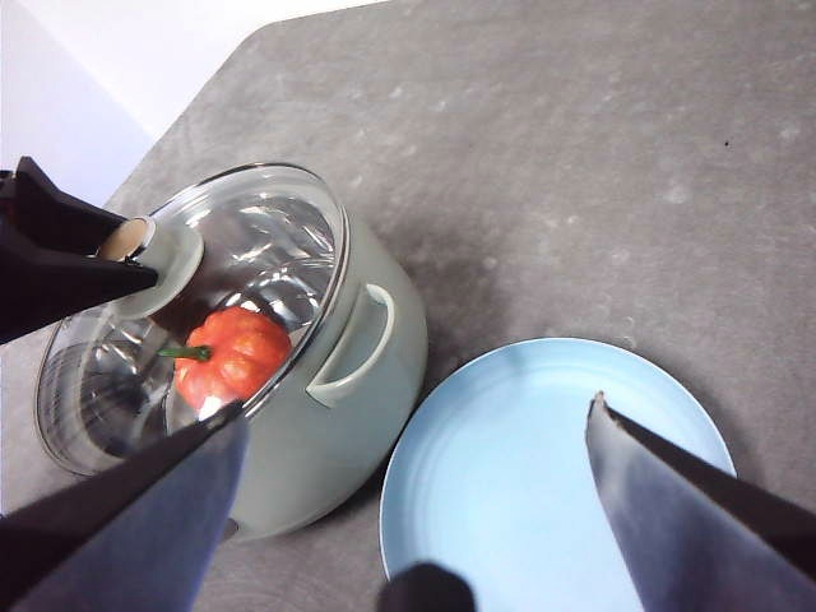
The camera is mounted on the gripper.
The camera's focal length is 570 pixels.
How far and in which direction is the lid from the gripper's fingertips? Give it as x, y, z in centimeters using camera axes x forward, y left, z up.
[32.3, 11.4, 7.0]
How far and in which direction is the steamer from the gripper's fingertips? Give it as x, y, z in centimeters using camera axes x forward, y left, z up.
[20.7, 4.3, -5.2]
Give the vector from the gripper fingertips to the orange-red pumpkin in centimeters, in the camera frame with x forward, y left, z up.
[24.2, 12.1, -0.7]
